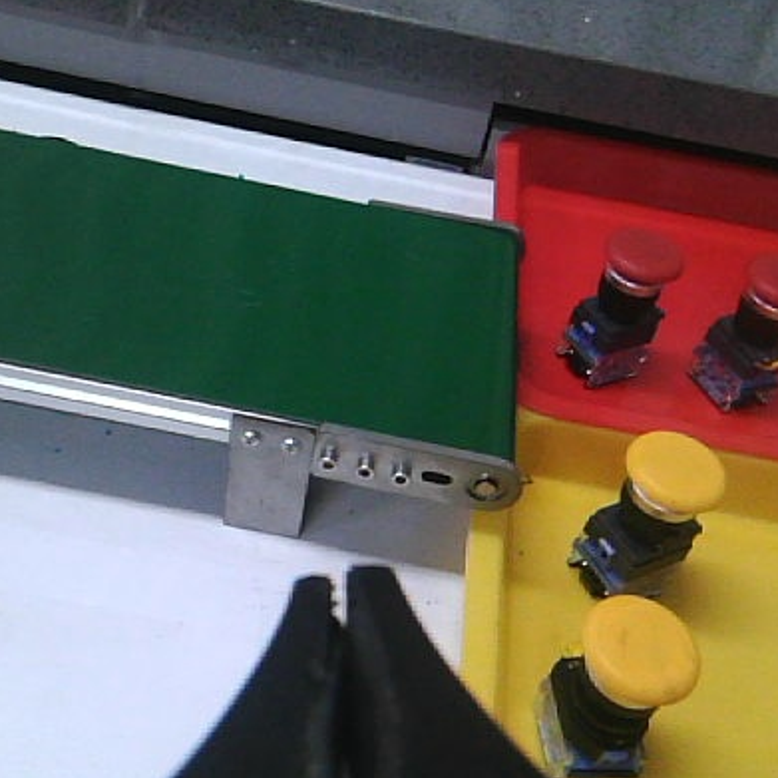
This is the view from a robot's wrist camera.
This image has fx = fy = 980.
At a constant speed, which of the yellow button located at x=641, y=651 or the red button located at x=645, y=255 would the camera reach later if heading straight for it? The red button.
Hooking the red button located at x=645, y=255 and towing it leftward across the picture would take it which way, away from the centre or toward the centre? Toward the centre.
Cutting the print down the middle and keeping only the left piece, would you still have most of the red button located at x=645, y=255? No.
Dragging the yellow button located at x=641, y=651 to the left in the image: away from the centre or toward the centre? Toward the centre.
